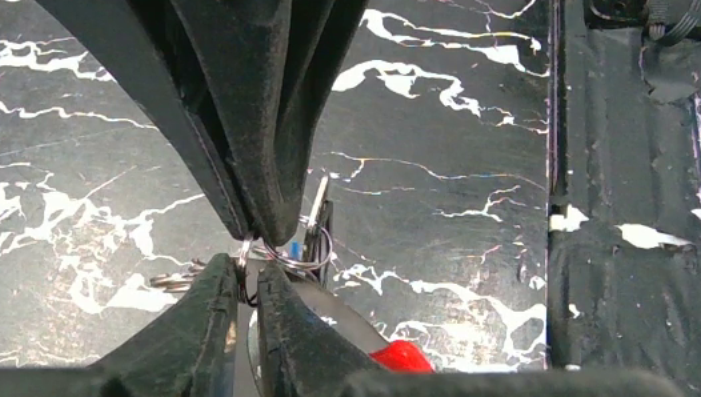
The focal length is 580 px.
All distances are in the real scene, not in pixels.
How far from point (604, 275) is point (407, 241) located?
0.291 feet

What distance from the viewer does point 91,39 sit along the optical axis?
3.31 inches

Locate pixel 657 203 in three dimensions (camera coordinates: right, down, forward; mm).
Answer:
(145, 2, 303)

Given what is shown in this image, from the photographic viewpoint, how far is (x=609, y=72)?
342 mm

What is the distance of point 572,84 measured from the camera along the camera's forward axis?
33.7cm

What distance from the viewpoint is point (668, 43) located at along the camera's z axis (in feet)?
1.143

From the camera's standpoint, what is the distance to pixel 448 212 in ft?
0.953

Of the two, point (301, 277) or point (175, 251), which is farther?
point (175, 251)

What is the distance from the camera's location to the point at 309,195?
0.289 metres

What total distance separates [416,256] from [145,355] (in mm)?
209

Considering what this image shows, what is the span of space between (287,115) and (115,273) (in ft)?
0.611

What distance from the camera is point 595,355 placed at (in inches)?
10.40

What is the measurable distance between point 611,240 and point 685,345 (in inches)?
2.07

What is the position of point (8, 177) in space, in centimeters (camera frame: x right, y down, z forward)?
(-18.4, -1.1, 28.5)

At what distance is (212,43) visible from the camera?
81 millimetres

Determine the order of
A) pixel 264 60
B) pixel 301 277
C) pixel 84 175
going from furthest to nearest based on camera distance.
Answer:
pixel 84 175 > pixel 301 277 > pixel 264 60

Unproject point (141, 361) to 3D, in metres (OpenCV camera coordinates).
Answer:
(-0.028, 0.022, 0.075)

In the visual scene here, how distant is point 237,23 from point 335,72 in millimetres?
56

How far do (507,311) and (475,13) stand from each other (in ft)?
0.594

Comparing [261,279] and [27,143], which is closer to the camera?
[261,279]

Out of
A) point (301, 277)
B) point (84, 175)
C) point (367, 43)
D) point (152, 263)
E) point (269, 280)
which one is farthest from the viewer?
point (367, 43)

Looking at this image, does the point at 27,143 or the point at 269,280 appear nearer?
the point at 269,280

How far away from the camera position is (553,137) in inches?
12.44
